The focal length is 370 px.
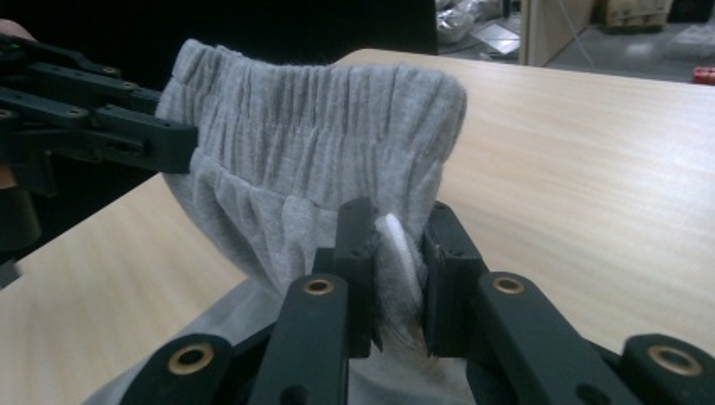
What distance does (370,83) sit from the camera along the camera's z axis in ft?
0.367

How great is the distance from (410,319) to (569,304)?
16.7 cm

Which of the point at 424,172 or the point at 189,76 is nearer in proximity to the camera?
the point at 424,172

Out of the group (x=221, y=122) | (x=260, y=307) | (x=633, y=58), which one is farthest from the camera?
(x=633, y=58)

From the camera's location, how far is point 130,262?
33.8 cm

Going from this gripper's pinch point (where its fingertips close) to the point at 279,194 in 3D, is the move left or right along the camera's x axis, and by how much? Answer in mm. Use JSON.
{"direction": "left", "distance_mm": 39}

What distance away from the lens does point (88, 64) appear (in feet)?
0.645

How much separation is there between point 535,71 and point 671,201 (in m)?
0.210

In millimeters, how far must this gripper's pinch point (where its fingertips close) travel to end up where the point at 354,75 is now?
48

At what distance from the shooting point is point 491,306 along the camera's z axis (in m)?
0.065

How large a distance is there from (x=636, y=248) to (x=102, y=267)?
43.2 cm

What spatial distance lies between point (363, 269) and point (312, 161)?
0.068 meters

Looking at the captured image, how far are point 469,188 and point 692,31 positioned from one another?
206.0cm

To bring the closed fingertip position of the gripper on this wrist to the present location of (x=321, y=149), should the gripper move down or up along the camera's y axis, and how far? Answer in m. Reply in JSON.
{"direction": "up", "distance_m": 0.026}

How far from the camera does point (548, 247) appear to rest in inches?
9.48

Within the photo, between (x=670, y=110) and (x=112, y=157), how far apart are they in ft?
1.318

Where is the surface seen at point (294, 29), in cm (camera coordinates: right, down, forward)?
(-12.7, -35.0, 74.1)

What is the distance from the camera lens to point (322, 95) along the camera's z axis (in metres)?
0.130

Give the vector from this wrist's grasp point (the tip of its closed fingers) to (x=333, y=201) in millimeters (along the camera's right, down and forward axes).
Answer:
(-17, -7, 16)

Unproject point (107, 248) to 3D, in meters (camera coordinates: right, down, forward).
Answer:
(-0.249, 0.047, 0.363)

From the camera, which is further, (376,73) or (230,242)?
(230,242)

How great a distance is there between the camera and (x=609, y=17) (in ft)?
5.905

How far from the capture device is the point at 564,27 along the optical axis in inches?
66.49

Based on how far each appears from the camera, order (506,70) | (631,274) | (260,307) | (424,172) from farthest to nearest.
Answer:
(506,70)
(260,307)
(631,274)
(424,172)

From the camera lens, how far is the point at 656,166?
10.49 inches

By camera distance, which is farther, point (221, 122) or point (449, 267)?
point (221, 122)

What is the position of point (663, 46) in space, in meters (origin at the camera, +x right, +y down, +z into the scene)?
(1.344, -0.682, 1.596)
